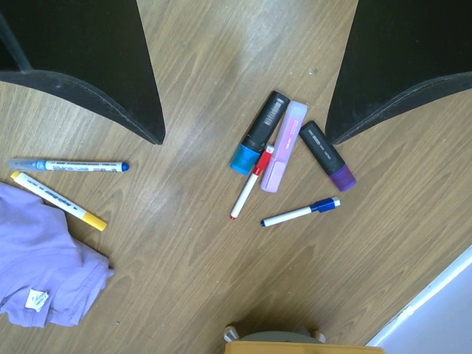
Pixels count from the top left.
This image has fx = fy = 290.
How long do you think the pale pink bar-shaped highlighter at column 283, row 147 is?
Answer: 4.6 inches
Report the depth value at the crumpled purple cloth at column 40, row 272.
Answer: 14.4 inches
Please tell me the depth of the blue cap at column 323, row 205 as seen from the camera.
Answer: 15.6 inches
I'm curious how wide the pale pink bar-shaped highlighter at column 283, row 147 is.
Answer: 0.9 inches
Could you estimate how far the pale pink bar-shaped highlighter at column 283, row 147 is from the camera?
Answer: 14.0 inches
